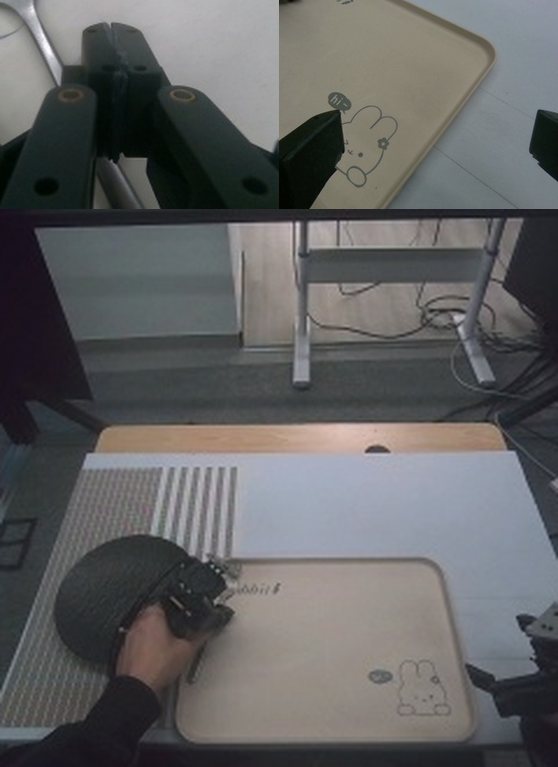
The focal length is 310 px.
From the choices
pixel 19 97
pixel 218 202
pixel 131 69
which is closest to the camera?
pixel 218 202

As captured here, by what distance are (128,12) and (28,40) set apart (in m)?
0.037

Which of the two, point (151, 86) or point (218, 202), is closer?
point (218, 202)

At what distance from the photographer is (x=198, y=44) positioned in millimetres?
114

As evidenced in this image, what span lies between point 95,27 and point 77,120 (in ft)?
0.157

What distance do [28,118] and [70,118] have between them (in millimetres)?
42

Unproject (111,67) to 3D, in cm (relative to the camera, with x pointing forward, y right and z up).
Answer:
(8.3, -0.8, 1.0)

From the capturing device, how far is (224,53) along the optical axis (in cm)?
11.7

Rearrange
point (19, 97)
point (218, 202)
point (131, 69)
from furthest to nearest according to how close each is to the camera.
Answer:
point (19, 97) > point (131, 69) > point (218, 202)

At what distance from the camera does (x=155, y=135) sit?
8.4 cm

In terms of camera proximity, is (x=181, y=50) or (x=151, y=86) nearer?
(x=151, y=86)

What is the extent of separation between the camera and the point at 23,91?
0.338 feet

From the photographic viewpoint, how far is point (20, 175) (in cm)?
5.3

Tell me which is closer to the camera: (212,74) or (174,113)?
(174,113)

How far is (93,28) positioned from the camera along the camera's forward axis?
104 mm

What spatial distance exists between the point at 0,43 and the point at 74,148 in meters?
0.061

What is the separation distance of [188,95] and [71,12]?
0.170 feet

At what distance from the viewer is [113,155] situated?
0.296 ft

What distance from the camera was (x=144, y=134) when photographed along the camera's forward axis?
89mm

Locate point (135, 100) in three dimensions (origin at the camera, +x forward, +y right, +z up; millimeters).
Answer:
(84, -1, 1)

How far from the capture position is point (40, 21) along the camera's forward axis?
10.3 centimetres

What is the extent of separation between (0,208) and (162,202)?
4.7cm

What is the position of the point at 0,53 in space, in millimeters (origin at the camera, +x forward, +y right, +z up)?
(101, -48, 18)
